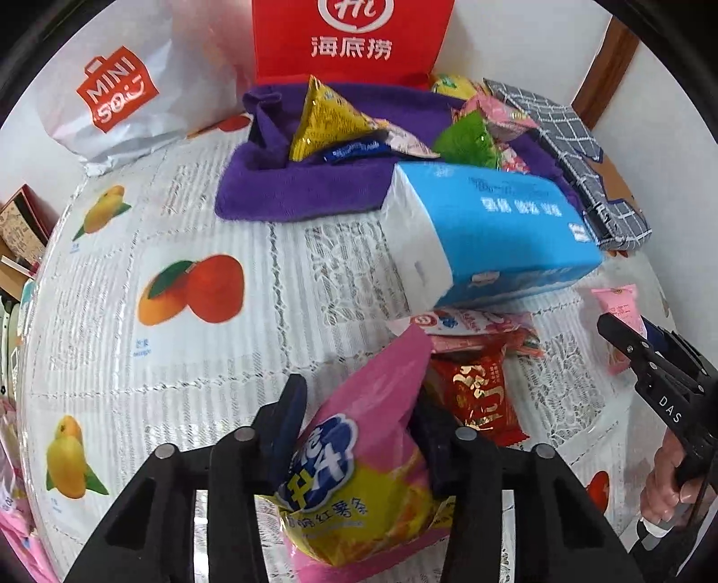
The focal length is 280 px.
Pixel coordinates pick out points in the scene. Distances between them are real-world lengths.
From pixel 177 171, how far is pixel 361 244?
8.06 inches

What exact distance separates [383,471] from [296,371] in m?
0.087

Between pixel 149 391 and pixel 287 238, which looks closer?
pixel 149 391

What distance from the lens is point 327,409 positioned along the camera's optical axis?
9.4 cm

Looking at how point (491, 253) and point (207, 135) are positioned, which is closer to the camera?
point (491, 253)

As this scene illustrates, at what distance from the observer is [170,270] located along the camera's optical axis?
0.533 feet

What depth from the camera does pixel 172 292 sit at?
156 mm

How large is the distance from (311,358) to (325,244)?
0.259ft

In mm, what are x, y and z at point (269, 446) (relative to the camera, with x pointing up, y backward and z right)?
(-40, -72, -25)

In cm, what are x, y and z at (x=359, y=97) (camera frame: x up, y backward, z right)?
(26.6, -26.6, 0.7)

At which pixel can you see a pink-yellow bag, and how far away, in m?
[359,471], 0.070 m

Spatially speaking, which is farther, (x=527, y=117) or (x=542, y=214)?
(x=527, y=117)

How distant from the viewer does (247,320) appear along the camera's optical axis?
15.5cm

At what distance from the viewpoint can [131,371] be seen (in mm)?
130

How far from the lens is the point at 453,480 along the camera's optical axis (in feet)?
0.203

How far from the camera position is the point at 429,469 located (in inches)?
2.71

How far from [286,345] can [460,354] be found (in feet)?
0.312

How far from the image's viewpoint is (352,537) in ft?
0.203
